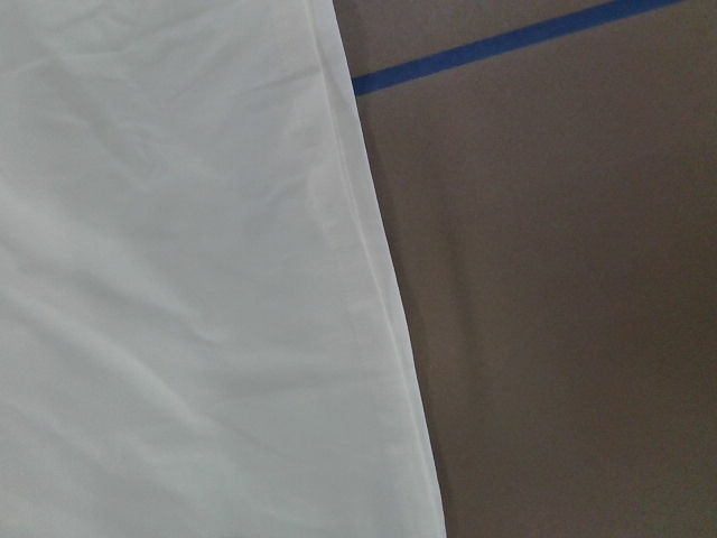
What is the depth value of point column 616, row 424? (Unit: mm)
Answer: Roughly 271 mm.
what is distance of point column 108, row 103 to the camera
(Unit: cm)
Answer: Roughly 28.4 cm.
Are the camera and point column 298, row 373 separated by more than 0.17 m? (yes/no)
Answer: yes
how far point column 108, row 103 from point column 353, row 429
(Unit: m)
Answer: approx 0.223 m
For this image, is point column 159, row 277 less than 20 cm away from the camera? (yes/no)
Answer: no
